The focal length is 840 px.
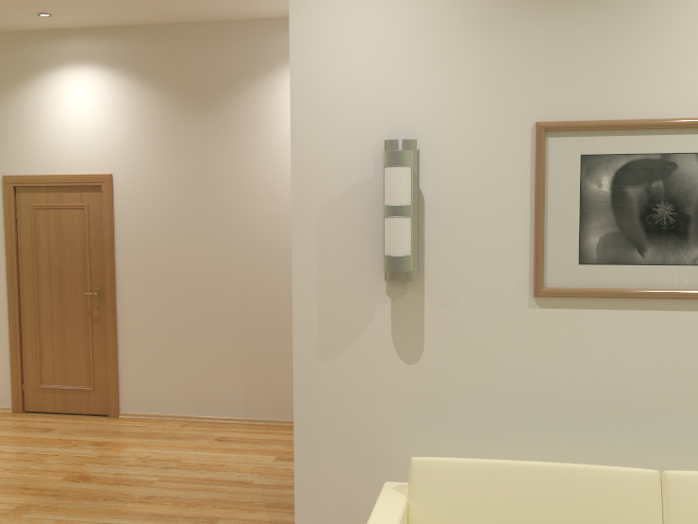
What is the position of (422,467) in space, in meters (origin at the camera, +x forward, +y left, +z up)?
(3.20, -0.28, -0.79)

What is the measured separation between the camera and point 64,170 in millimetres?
7200

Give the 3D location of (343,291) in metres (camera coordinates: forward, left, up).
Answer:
(3.54, 0.02, -0.12)

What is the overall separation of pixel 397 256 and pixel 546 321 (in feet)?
2.17

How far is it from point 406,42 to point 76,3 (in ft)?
12.3

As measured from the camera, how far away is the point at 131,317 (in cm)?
718

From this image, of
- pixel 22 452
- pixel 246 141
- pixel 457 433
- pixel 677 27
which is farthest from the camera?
pixel 246 141

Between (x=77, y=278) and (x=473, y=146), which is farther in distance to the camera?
(x=77, y=278)

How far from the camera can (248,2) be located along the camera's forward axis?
6241 mm

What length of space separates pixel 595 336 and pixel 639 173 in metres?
0.67

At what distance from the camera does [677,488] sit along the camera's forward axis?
9.92 feet

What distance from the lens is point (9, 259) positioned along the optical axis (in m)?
7.34

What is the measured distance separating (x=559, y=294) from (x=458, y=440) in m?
0.74

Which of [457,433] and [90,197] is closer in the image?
[457,433]

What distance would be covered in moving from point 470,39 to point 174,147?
13.5 ft

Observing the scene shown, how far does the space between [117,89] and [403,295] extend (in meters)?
4.47

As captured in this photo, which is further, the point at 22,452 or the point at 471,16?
the point at 22,452

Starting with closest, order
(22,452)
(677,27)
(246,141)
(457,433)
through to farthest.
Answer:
(677,27) → (457,433) → (22,452) → (246,141)

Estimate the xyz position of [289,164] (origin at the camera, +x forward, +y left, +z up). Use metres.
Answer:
(6.83, 0.49, 0.79)

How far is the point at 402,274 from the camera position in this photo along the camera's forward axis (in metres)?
3.45

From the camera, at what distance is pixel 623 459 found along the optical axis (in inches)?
133

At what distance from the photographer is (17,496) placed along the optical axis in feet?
17.5

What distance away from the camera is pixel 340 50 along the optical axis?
11.4 feet
